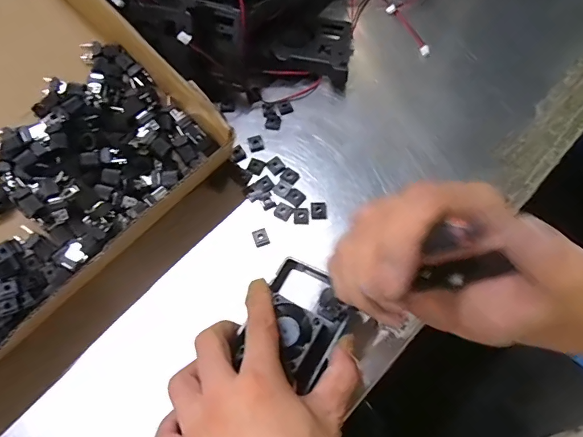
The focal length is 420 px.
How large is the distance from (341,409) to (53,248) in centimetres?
24.5

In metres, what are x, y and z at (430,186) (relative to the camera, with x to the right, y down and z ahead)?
(0.056, -0.013, 0.166)

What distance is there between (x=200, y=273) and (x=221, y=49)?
0.195 meters

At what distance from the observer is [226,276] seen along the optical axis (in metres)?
0.342

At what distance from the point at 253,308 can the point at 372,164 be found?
6.66 inches

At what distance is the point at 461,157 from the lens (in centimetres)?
35.8

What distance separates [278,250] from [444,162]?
0.527 feet

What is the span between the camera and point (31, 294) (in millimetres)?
314

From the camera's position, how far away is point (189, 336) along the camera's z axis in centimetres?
32.3

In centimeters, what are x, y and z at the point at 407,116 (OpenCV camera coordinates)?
(10.8, -9.5, 38.6)

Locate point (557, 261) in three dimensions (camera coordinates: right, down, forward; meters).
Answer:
(0.091, 0.015, 0.142)

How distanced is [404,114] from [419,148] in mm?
43

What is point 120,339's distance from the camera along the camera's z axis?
1.059 feet

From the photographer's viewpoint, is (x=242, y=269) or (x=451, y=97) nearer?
(x=242, y=269)

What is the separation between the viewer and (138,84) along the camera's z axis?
361mm

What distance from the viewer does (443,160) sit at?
356 millimetres

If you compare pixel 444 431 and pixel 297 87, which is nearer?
pixel 297 87

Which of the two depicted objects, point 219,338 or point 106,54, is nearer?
point 219,338

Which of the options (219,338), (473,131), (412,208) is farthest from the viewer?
(473,131)

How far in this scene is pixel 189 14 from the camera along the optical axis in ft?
1.135

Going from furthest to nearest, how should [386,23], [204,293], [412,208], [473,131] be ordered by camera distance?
1. [386,23]
2. [473,131]
3. [204,293]
4. [412,208]

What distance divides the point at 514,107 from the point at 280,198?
0.777 feet

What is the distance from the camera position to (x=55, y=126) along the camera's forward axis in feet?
1.042
